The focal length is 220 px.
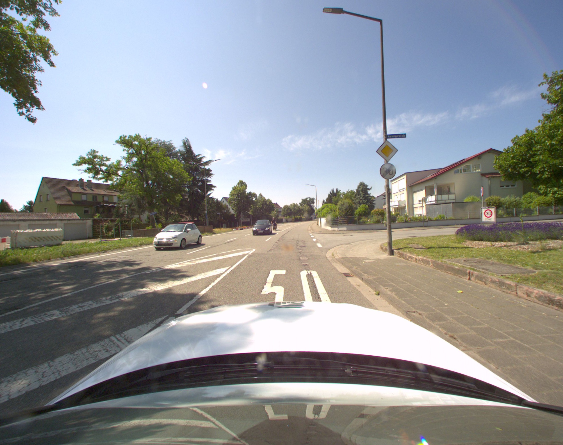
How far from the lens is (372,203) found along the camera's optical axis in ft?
230

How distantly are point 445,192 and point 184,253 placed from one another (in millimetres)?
40065

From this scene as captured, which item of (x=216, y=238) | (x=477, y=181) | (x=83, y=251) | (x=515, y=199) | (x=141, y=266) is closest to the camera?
(x=141, y=266)

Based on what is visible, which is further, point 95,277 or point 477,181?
point 477,181

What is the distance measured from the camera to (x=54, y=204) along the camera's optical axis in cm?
4150

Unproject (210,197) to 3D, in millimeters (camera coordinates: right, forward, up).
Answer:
(-15091, 46903, 5242)

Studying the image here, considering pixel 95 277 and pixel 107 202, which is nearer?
pixel 95 277

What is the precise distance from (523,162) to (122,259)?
61.1 ft

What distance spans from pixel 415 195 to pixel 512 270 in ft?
135

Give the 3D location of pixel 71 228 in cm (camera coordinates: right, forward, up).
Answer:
(-2722, 2855, -74)

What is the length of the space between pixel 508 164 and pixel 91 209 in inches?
2443

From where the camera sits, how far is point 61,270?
7.52 metres

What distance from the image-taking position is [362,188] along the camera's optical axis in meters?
69.3

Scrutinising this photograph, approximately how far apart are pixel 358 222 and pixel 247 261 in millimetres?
17884

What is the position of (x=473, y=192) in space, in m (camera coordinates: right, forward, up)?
(28.22, 31.81, 4.43)

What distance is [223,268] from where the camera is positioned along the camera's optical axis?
7.19 metres

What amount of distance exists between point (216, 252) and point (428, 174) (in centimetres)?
4347

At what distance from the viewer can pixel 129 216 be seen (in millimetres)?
42491

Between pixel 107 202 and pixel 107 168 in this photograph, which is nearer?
pixel 107 168

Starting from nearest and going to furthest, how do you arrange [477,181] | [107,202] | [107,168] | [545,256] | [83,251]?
1. [545,256]
2. [83,251]
3. [107,168]
4. [477,181]
5. [107,202]

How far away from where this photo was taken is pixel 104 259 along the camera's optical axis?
9567mm

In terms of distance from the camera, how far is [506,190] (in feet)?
99.0

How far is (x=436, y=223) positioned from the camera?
22915mm
